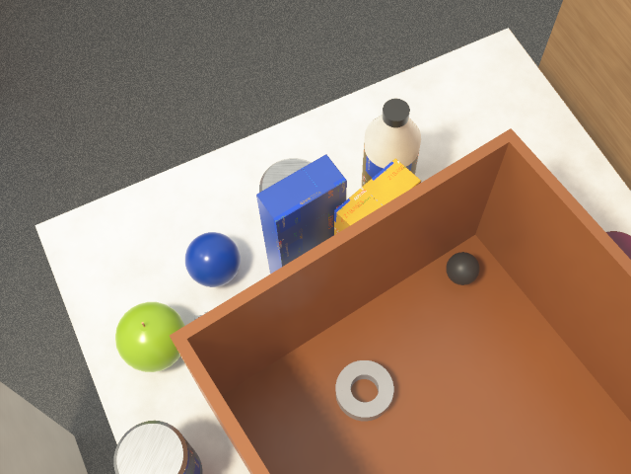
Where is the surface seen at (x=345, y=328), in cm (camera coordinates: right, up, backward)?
(3.6, -10.9, -97.0)

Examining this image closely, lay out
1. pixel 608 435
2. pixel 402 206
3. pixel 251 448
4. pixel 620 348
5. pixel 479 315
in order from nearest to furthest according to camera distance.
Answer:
pixel 251 448, pixel 402 206, pixel 620 348, pixel 608 435, pixel 479 315

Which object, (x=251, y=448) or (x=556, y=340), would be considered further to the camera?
(x=556, y=340)

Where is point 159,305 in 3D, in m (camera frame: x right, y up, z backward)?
(-0.178, -0.078, -0.923)

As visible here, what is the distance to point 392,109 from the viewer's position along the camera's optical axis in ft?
2.917

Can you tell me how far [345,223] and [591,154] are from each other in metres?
0.406

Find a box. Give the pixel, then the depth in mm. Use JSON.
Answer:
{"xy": [301, 210], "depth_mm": 821}

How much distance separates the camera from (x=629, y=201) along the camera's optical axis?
1.039 meters

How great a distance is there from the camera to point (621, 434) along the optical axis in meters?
0.910

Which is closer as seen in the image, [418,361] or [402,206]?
[402,206]

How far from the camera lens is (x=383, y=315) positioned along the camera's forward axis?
976 mm

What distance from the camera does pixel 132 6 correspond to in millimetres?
2332

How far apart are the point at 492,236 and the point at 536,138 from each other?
0.186m

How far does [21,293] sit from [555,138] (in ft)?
4.513

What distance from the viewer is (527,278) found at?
0.954 meters

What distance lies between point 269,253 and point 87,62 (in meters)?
1.522

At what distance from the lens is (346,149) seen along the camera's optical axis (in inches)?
42.54

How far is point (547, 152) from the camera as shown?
3.519 feet
